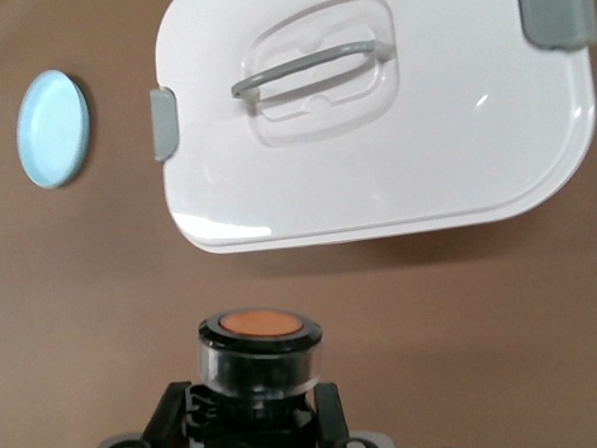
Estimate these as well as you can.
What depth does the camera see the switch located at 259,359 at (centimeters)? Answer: 12.7cm
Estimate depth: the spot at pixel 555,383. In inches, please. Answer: 15.9in
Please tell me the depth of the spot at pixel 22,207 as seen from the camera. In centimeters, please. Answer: 84.5cm
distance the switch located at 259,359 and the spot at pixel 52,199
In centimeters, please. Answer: 77.8cm
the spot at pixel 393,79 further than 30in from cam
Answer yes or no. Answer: no
